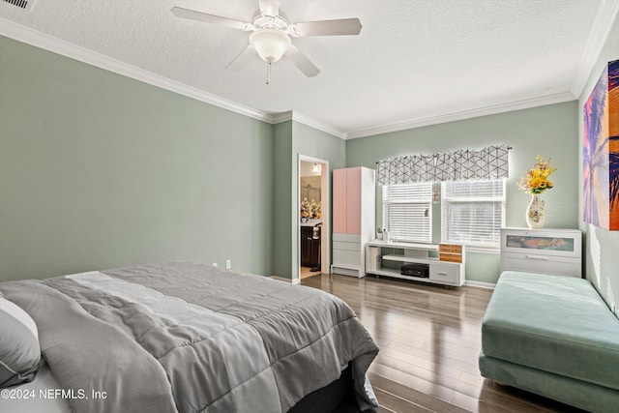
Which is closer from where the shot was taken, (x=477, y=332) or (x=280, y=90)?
(x=477, y=332)

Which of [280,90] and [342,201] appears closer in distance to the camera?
[280,90]

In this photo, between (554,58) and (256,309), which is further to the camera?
(554,58)

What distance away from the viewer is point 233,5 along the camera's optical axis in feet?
7.46

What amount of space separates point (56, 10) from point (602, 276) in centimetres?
526

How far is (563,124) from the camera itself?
3957 mm

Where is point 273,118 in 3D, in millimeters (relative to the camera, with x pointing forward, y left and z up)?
(5008, 630, 1529)

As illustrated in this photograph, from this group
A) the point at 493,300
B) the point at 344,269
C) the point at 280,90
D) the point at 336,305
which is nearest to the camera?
the point at 336,305

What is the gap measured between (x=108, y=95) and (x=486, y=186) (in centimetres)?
524

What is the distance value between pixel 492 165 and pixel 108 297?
4.91 m

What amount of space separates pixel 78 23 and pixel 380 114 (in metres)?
3.99

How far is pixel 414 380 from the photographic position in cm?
209

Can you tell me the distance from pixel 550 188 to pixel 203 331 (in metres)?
4.65

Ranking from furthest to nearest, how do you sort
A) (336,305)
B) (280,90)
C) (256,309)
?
(280,90), (336,305), (256,309)

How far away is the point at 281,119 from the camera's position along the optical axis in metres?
4.92

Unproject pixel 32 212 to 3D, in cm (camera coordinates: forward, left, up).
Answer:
(264, 254, -5)

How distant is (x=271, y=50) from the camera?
7.36 feet

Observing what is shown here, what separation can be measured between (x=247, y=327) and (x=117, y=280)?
1.35 meters

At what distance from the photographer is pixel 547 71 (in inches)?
131

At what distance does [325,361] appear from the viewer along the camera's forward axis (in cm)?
154

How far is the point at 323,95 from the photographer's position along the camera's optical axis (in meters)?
4.05

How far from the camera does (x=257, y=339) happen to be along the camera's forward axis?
1.28m

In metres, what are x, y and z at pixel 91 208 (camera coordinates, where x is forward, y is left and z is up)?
(2.99, 2.26, -0.02)
